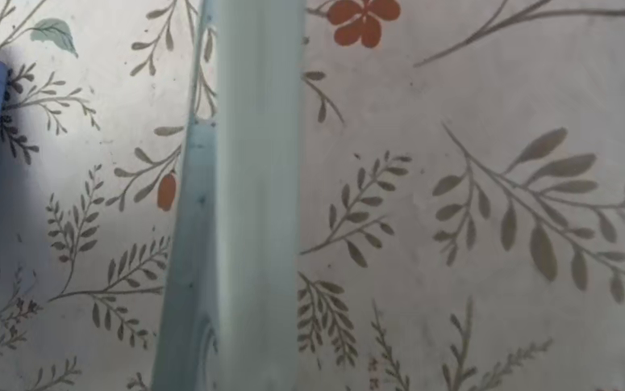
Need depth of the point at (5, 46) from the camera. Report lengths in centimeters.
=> 20.5
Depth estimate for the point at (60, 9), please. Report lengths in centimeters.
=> 19.3
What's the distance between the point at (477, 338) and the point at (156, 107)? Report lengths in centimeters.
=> 11.5
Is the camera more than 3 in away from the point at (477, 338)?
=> Yes
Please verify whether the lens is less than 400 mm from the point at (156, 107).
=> Yes
